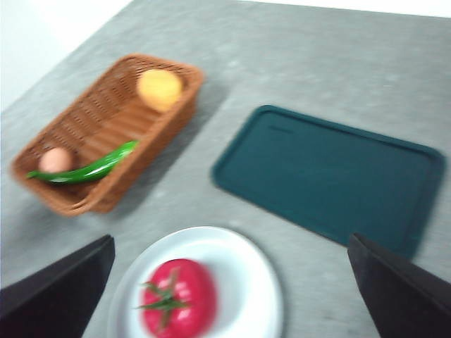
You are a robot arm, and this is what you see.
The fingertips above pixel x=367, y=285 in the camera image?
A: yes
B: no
A
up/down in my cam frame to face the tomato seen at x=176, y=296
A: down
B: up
A
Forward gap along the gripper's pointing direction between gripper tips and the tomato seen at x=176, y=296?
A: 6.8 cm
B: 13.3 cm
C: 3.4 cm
B
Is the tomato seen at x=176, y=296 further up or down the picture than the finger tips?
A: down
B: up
A
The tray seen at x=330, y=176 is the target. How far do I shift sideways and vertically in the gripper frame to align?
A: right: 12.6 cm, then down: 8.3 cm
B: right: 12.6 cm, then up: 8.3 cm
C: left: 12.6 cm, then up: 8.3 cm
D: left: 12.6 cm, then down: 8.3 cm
A
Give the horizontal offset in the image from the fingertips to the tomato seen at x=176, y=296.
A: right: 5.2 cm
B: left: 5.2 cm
B
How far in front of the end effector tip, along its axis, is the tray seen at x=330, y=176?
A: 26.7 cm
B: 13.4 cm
A
